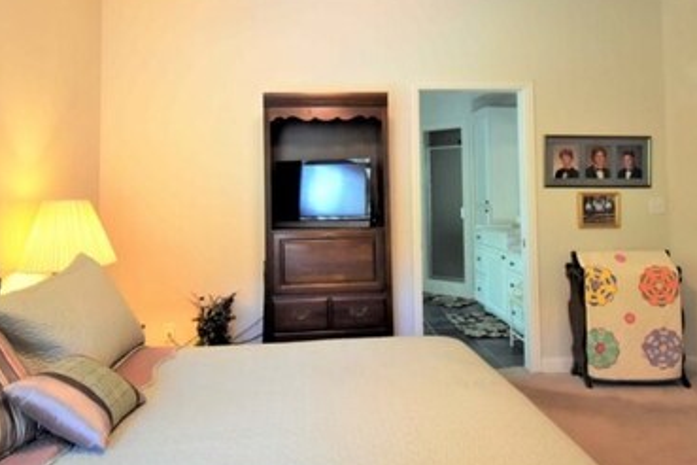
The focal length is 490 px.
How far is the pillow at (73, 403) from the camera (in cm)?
121.3
